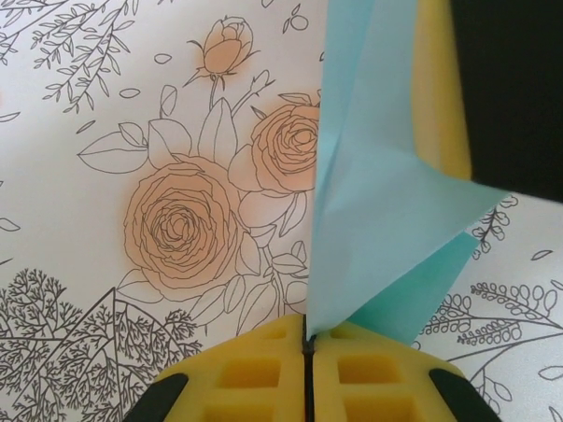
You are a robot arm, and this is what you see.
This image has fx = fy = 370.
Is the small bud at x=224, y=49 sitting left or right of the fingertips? Hmm, left.
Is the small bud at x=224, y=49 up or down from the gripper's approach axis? Shift up.
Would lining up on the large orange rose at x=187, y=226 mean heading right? No
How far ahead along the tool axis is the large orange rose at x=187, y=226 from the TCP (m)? About 0.024 m, forward only.
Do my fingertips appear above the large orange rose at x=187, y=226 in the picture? No.
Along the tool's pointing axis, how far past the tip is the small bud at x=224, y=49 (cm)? Approx. 5.2 cm.
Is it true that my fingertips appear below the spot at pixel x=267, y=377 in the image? No.
